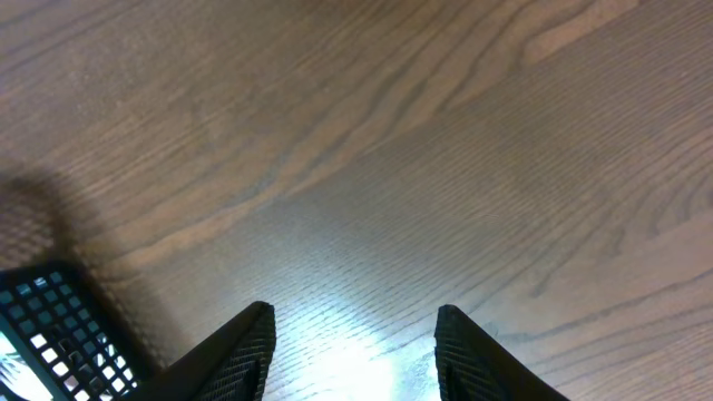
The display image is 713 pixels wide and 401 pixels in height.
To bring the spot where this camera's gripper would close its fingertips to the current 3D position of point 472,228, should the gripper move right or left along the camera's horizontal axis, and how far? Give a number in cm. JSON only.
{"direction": "right", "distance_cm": 10.2}

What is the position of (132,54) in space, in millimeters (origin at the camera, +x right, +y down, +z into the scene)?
(-179, -117, 290)

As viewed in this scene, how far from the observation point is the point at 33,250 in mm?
310

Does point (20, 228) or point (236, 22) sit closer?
point (236, 22)

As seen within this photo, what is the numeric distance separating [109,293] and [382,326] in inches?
9.50

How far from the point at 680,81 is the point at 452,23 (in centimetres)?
19.1

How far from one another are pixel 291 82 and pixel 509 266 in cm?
24.0

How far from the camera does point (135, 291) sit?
314 millimetres

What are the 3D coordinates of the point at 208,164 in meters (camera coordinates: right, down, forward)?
(-0.120, -0.029, 0.301)

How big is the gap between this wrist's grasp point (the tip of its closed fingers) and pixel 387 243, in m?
0.22

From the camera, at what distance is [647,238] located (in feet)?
1.00

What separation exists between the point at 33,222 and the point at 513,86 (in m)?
0.42

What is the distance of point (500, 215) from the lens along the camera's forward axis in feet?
1.00

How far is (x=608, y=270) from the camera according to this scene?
0.31 m

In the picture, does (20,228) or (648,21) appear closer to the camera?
(648,21)

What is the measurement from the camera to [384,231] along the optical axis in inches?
12.09

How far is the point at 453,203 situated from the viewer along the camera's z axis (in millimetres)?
304

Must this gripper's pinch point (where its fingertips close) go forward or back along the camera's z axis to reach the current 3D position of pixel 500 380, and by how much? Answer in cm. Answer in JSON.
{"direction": "back", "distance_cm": 3.7}

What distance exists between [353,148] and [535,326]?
22.3cm

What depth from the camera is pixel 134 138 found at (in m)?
0.30

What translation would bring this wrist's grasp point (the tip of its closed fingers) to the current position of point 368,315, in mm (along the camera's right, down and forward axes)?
(13, 67, 221)

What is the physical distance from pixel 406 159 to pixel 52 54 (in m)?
0.30

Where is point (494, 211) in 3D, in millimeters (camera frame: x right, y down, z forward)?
(119, 10, 305)

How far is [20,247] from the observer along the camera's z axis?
0.31 meters
